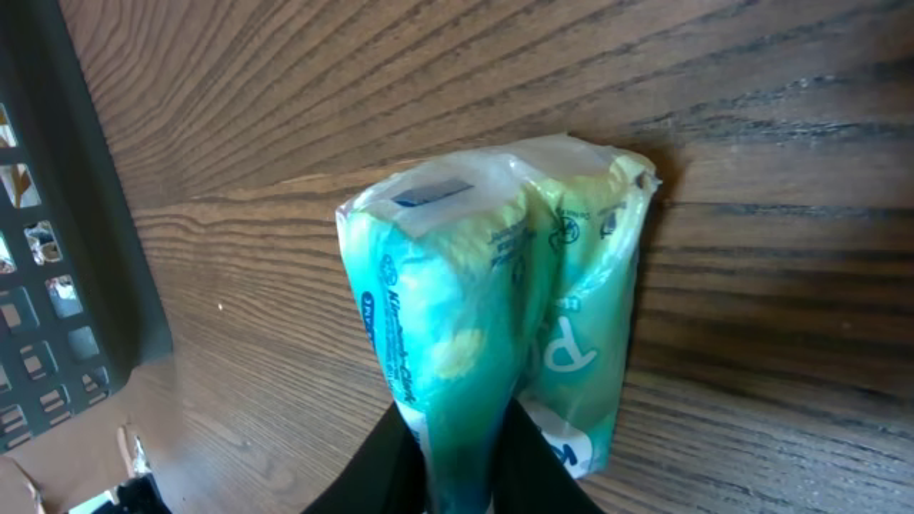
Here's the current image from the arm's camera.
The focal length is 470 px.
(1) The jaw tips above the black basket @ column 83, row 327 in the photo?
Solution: no
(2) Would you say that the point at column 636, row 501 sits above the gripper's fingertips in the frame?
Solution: no
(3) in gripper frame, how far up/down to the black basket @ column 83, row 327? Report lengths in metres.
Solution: down by 0.102 m
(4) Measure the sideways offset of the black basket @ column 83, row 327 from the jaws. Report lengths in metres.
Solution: left by 0.246 m
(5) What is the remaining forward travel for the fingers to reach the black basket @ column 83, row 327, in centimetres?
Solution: ~18.0 cm
